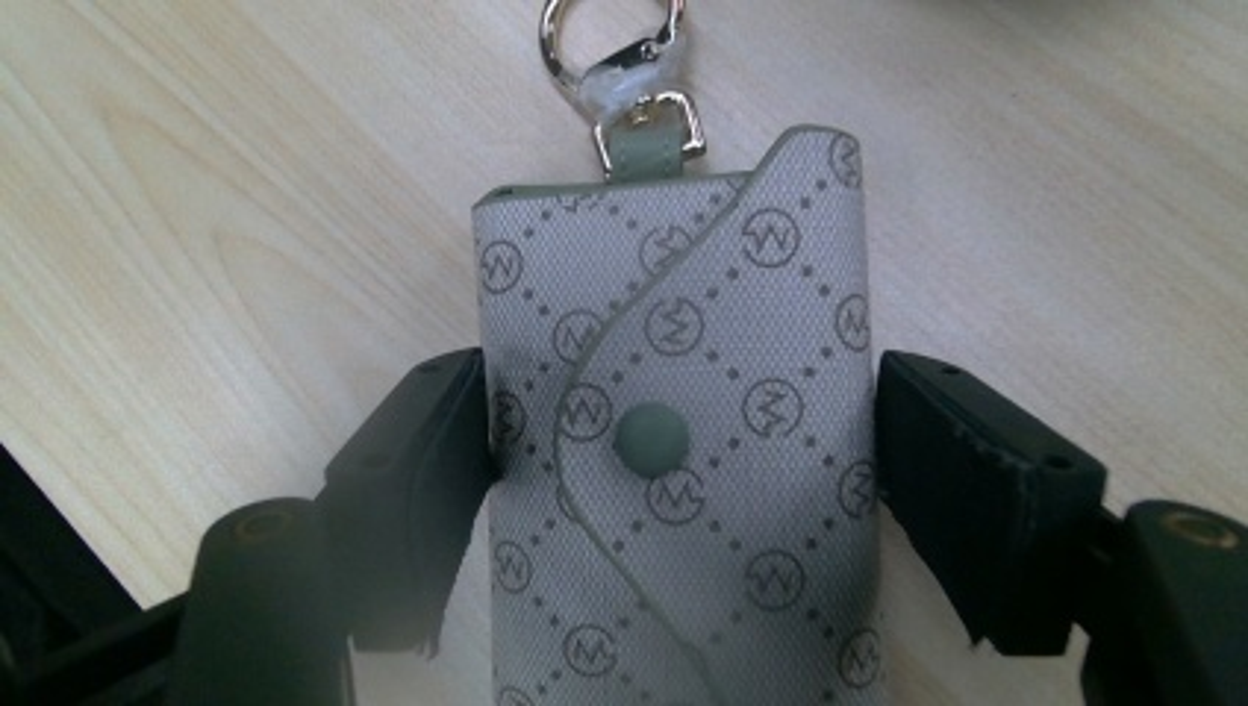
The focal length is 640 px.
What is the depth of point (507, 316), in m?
0.103
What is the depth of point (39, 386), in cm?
14.2
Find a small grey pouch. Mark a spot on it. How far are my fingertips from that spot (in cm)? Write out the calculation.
Where the fingertips would meet: pixel (673, 389), depth ≈ 11.2 cm
Small grey pouch: pixel (678, 330), depth ≈ 9.2 cm
Ahead = object depth - fingertip depth = 9.2 - 11.2 = -2.0 cm
Right of the fingertips ≈ -0.1 cm
Down from the fingertips ≈ -1.0 cm
Distance = sqrt(ahead^2 + right^2 + down^2) = sqrt((-2.0)^2 + (-0.1)^2 + (-1.0)^2) = 2.2 cm
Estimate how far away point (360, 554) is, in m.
0.067
